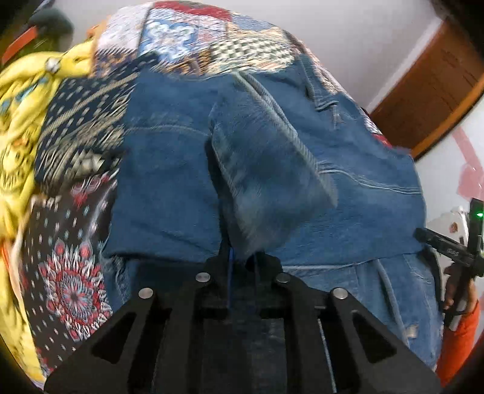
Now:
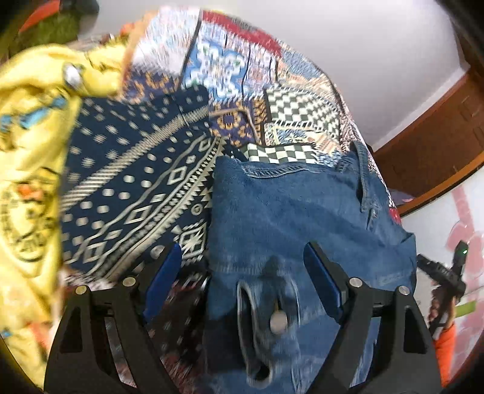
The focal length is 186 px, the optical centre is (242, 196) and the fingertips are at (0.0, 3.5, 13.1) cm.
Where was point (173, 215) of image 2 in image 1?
[111, 121]
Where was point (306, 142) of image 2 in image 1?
[244, 65]
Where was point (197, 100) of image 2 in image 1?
[150, 61]
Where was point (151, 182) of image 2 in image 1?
[101, 109]
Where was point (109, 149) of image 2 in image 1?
[76, 99]
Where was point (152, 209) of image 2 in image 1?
[96, 122]
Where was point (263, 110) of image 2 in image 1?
[208, 56]
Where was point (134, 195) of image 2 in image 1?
[87, 118]
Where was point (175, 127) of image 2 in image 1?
[129, 78]
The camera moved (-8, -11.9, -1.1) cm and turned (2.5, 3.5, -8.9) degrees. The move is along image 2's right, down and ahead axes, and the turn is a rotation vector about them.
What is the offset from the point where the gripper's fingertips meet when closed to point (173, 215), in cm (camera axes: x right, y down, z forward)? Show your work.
In image 1: (111, 121)
Lens distortion: too large to triangulate
Depth ≈ 16.7 cm
Right of the camera ≈ -6.5 cm
Down from the camera ≈ 1.8 cm
Offset = (right, down, depth) - fingertips = (-6.5, 1.8, 16.7) - (0.0, 3.5, 13.1) = (-6.5, -1.7, 3.6) cm
If I closed now, would that point be between the fingertips? no
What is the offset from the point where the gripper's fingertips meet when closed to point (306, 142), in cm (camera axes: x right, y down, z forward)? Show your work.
In image 1: (244, 65)
Lens distortion: too large to triangulate
Depth ≈ 27.7 cm
Right of the camera ≈ 10.3 cm
Down from the camera ≈ -8.5 cm
Offset = (right, down, depth) - fingertips = (10.3, -8.5, 27.7) - (0.0, 3.5, 13.1) = (10.3, -12.0, 14.6) cm
If I closed now, would that point be between the fingertips? no
